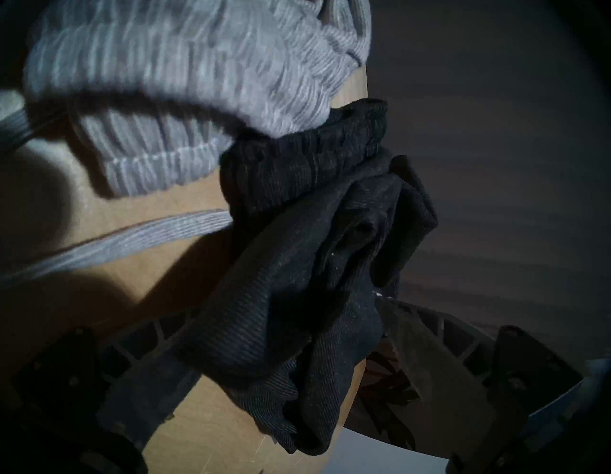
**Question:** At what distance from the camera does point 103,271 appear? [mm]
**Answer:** 66 millimeters from the camera.

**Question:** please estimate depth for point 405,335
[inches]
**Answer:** It's 3.3 inches away.

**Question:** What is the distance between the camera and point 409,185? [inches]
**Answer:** Depth: 6.5 inches.

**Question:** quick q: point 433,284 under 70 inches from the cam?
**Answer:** Yes

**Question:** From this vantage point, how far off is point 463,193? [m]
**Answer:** The depth is 0.730 meters.

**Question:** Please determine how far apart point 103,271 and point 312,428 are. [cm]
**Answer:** 15.2 centimeters or so.

